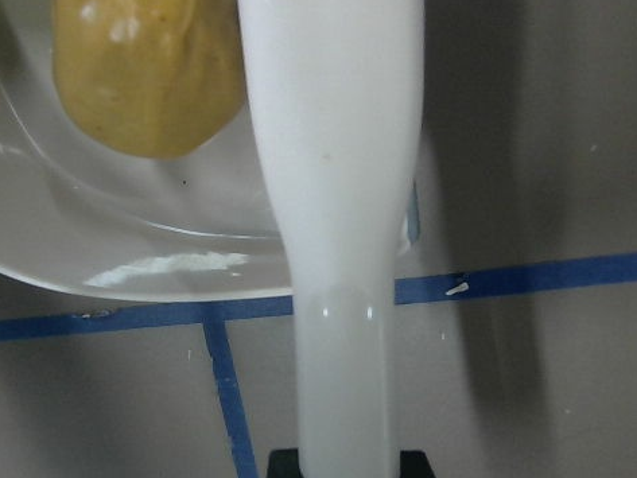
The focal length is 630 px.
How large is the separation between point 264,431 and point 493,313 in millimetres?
106

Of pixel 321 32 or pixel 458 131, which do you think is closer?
pixel 321 32

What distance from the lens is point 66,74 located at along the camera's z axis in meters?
0.17

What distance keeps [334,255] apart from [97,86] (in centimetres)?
8.2

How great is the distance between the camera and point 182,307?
251 mm

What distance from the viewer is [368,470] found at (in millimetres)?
143

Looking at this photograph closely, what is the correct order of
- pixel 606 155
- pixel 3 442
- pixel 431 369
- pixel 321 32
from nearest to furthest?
pixel 321 32 → pixel 606 155 → pixel 431 369 → pixel 3 442

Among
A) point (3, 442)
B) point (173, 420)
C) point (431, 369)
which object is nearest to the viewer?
point (431, 369)

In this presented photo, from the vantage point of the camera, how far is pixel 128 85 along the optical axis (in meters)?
0.17

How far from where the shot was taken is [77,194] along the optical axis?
24.2 cm

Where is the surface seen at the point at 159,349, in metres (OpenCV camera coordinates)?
(-0.067, 0.046, 0.259)

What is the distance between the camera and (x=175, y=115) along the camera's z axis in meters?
0.17

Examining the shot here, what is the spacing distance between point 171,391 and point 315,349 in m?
0.14

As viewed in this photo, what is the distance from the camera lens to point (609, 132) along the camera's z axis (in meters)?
0.20

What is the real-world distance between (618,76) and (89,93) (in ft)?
0.51

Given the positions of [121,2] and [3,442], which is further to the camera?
[3,442]

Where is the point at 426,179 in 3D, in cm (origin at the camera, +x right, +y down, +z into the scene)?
(3.6, -2.0, 21.4)

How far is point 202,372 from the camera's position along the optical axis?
0.26 m

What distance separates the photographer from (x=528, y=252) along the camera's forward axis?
21.3 centimetres

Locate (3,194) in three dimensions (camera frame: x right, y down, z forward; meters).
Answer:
(-0.116, -0.016, 0.227)

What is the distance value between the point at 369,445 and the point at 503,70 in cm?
12.4

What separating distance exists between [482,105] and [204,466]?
0.615 feet
